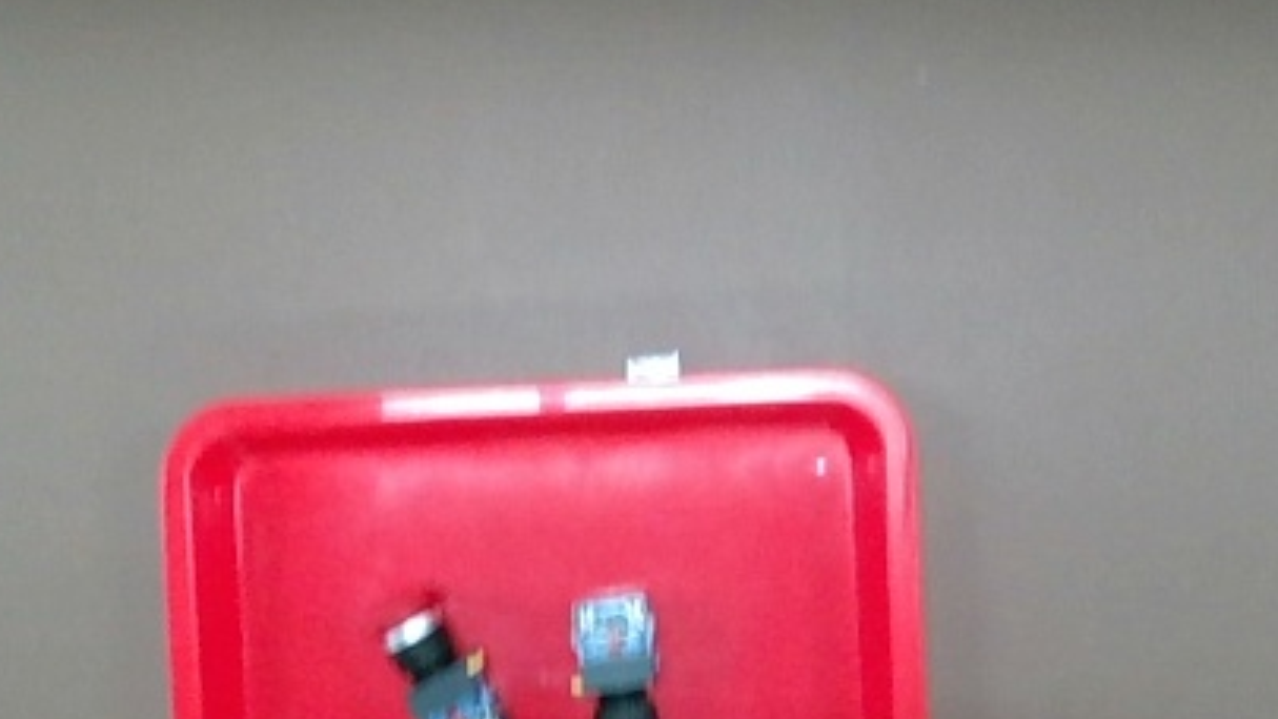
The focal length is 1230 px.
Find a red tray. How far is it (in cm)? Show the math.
Location: (752, 496)
Edge pixels: (178, 694), (922, 666)
Size in pixels = √((922 − 178)² + (694 − 666)²) = 745 px
Physical size ≈ 32.8 cm
Depth = focal length × physical size / size in pixels = 1230 × 32.8 / 745 = 54.2 cm
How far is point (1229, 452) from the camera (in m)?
0.56
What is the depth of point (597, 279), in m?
0.57
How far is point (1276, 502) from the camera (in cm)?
55.5
